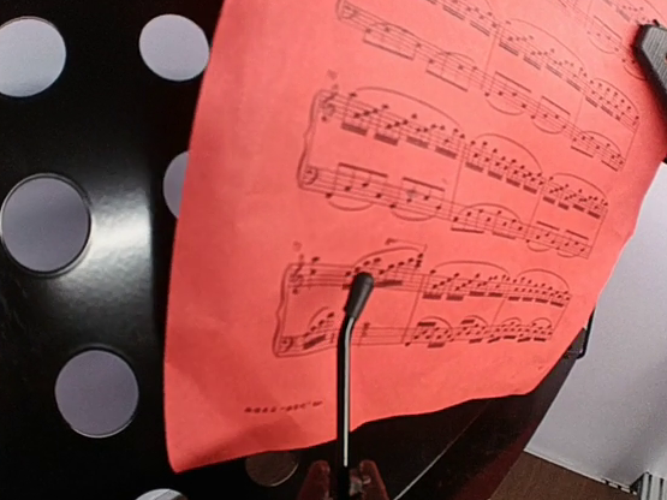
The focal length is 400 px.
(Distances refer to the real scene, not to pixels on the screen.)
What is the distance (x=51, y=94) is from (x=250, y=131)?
0.173 ft

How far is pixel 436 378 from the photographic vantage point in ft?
0.51

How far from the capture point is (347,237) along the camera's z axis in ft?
0.37

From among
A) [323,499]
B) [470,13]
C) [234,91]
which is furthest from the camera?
[470,13]

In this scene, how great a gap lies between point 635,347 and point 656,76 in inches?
24.55

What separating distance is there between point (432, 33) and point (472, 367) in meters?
0.13

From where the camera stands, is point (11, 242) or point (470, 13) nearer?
point (11, 242)

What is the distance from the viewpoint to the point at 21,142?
0.242 ft

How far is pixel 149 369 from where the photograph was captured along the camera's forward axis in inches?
3.72

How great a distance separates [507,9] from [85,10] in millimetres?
132

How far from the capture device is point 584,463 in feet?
2.09

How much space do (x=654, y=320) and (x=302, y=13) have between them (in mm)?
722

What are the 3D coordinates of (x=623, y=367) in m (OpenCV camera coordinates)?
(0.522, 0.205, 0.579)

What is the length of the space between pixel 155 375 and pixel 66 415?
0.03m

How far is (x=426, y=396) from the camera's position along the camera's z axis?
15.5 centimetres

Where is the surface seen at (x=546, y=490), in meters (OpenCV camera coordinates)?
(0.393, 0.439, 0.582)

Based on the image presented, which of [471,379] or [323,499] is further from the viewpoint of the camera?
[471,379]

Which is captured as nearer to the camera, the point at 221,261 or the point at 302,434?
the point at 221,261

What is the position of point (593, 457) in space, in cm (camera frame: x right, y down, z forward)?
(52.8, 41.4, 62.9)

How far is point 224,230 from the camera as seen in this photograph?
9.8 cm

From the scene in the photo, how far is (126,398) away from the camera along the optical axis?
0.293 feet

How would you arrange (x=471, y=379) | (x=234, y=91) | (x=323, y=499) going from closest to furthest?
(x=323, y=499)
(x=234, y=91)
(x=471, y=379)

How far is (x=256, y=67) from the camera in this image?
9.3 centimetres
